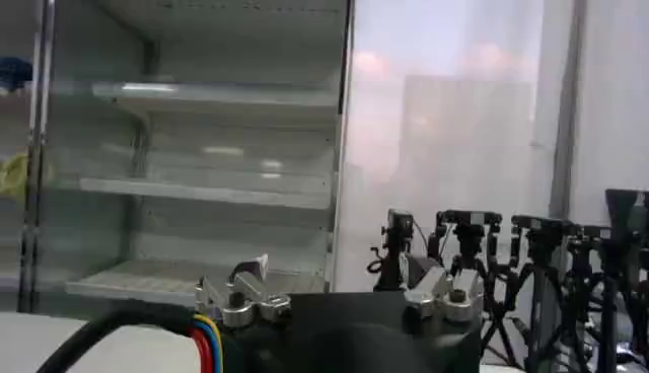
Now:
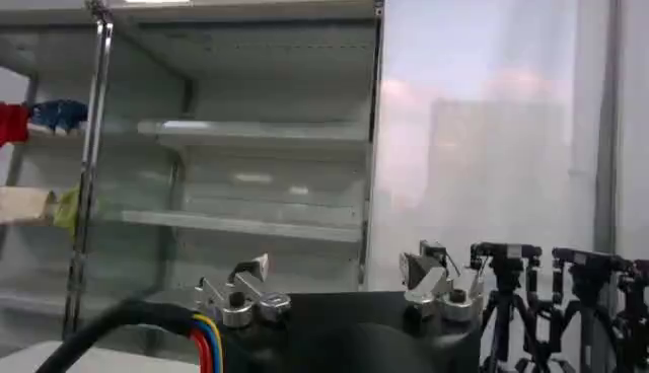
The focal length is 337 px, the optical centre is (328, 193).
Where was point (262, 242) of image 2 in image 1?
[230, 211]
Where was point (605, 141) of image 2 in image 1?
[565, 114]
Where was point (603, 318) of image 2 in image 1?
[553, 278]
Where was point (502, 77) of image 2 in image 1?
[472, 48]
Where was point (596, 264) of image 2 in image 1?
[550, 229]
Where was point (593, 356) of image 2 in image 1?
[542, 311]
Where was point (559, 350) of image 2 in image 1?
[513, 308]
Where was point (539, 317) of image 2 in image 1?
[497, 279]
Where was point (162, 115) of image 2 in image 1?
[120, 76]
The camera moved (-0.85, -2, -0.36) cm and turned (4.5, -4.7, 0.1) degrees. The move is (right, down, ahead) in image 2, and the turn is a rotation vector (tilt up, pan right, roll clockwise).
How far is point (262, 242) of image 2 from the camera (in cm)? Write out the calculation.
In image 1: (230, 211)
Lens distortion: small
Without the rotation = (230, 211) rotated by (-4.5, 4.7, -0.1) degrees = (259, 237)
Disparity in y = 237 − 242 = -5 px, too small to triangulate
Depth ≈ 152.3 cm
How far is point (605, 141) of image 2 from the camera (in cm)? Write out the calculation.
In image 1: (565, 114)
Lens distortion: small
Without the rotation = (565, 114) rotated by (-4.5, 4.7, -0.1) degrees = (605, 137)
Disparity in y = 137 − 141 = -4 px, too small to triangulate
Depth ≈ 157.0 cm
